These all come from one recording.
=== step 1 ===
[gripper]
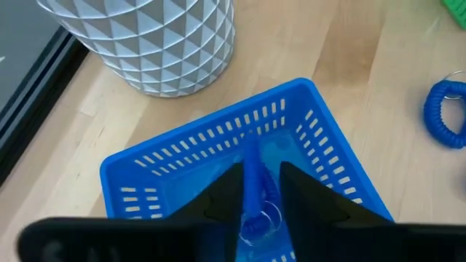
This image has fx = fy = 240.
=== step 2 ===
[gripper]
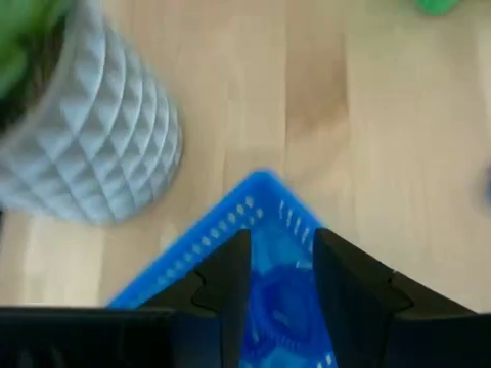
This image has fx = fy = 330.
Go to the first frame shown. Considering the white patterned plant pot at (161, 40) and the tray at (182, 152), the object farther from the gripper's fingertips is the white patterned plant pot.
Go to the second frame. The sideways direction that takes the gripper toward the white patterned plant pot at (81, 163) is left.
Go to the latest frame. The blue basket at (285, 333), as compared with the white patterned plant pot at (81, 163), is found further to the right in the image.
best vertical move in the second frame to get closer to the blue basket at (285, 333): down
